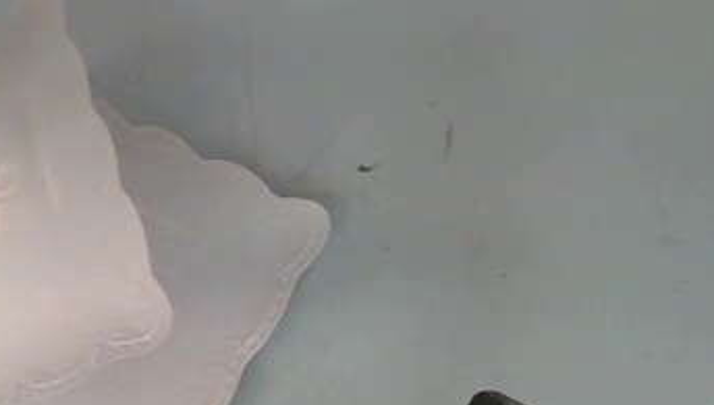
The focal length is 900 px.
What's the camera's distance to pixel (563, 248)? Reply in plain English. I'd estimate 48.3 cm.
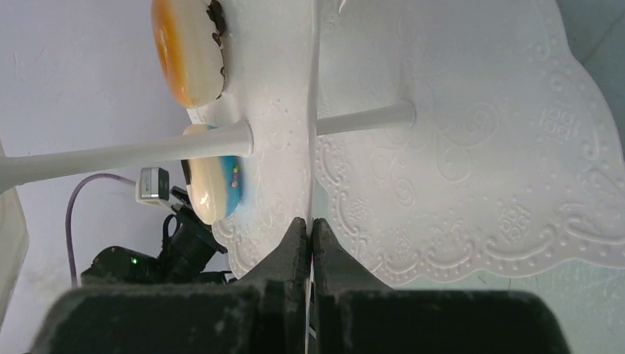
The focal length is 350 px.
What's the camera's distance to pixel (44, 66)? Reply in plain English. I'd estimate 66.2 cm.
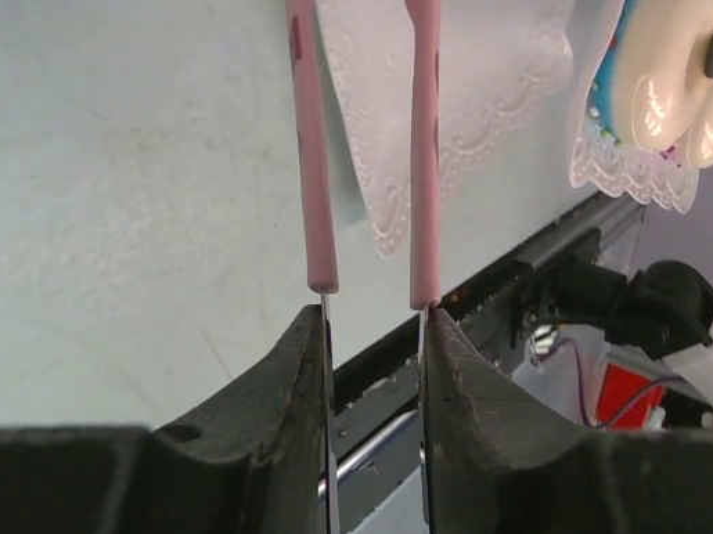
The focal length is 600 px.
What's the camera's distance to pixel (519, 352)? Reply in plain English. I'd estimate 60.5 cm.
